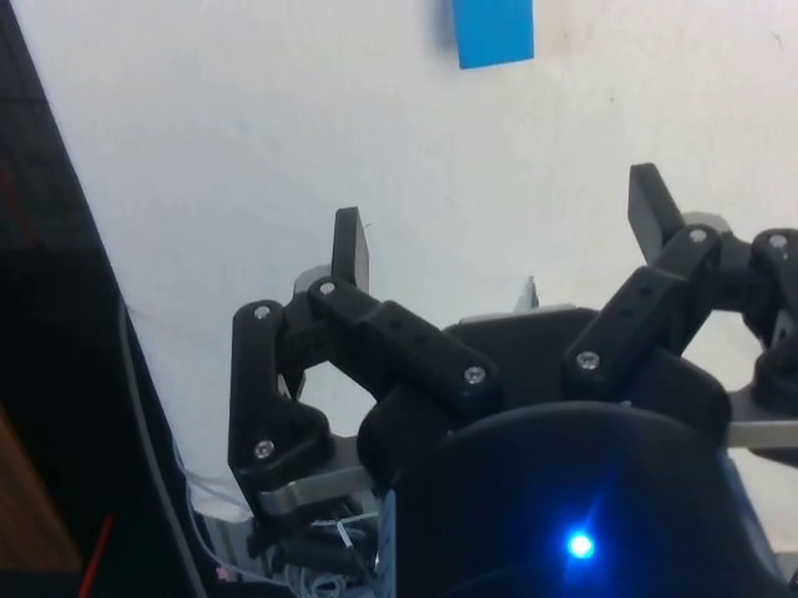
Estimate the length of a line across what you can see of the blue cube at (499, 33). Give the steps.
Physical span ≈ 4.9 cm
Edges: (455, 35), (533, 32)
Apparent span = √((533 - 455)² + (35 - 32)²) = 78 px
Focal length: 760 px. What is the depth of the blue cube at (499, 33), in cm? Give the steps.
Distance from the camera = focal length · physical span / apparent span = 760 · 4.9 / 78 = 47.7 cm
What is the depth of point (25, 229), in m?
1.51
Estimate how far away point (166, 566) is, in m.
1.10
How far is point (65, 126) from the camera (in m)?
0.60
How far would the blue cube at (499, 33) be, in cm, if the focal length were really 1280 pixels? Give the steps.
Distance from the camera = focal length · physical span / apparent span = 1280 · 4.9 / 78 = 80.4 cm
